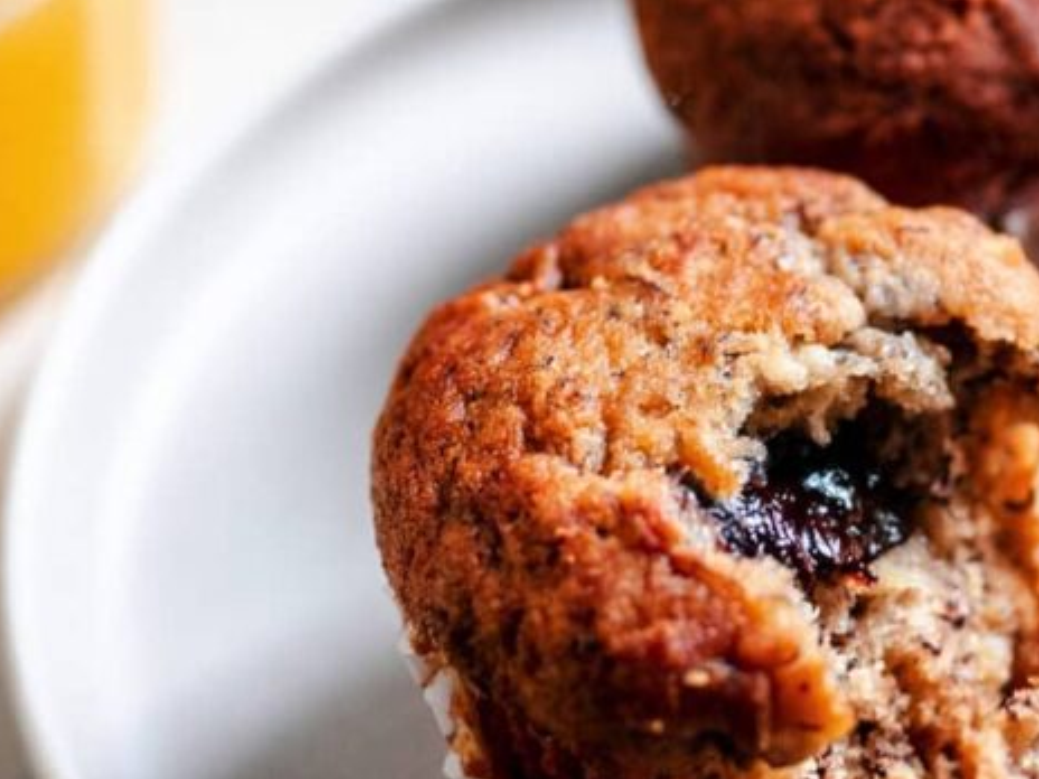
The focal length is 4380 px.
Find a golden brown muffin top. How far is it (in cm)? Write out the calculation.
Position in the image: (672, 426)
Edges: (417, 639), (970, 220)
Size in the image = sqrt((970 - 417)^2 + (639 - 220)^2) = 694 px
True size: about 5.4 cm
Distance from the camera = focal length * true size / size in the image = 4380 * 5.4 / 694 = 34.1 cm
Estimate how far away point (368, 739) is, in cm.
36.3
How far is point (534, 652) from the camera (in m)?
0.325
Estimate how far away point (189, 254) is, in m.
0.401
